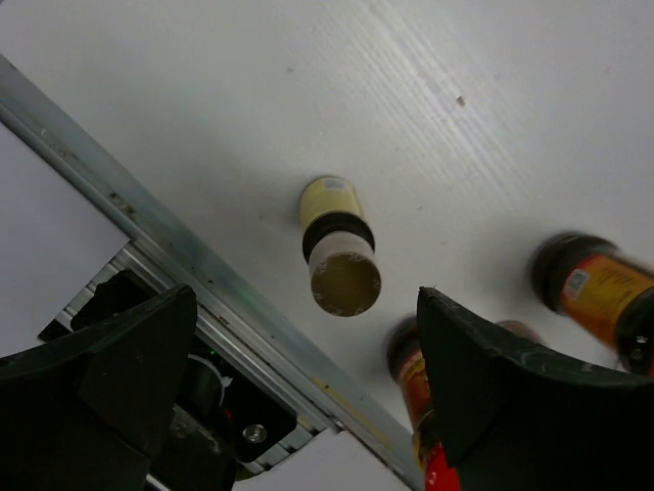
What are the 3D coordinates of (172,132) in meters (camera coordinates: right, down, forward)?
(-0.104, -0.082, 0.282)

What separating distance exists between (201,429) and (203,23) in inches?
10.21

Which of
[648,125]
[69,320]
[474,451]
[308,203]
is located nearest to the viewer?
[474,451]

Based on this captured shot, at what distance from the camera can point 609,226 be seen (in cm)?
30.7

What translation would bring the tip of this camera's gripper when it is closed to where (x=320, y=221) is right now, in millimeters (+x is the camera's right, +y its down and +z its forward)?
(6, -30, 48)

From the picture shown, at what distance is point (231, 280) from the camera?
0.333 metres

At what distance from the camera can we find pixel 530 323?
333 mm

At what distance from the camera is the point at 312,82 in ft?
0.896

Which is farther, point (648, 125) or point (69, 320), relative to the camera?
point (69, 320)

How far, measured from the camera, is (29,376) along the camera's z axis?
6.6 centimetres

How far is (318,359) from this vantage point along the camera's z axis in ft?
1.130

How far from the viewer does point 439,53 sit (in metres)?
0.268

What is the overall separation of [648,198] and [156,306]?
354 millimetres

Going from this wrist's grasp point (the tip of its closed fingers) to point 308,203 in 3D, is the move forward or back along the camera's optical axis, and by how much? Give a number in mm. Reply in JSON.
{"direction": "forward", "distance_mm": 109}

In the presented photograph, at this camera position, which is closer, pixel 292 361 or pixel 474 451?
pixel 474 451

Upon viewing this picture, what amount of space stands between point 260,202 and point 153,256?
0.102m

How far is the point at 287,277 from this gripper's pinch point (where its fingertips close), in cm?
16.9

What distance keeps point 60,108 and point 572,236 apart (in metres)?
0.385

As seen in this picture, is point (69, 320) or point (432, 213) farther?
point (69, 320)

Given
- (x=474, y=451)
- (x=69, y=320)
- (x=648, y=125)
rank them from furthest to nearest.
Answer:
(x=69, y=320)
(x=648, y=125)
(x=474, y=451)

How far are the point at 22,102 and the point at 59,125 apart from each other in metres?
0.028

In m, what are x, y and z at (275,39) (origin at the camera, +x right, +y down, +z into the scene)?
(-0.029, -0.139, 0.265)

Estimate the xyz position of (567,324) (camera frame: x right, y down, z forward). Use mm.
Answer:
(209, 63, 334)

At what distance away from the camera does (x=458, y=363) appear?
4.03 inches

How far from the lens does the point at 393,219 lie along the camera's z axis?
0.304m

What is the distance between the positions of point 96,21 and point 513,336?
306 millimetres

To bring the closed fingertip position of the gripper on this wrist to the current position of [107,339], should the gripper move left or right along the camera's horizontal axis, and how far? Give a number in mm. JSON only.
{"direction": "left", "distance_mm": 44}
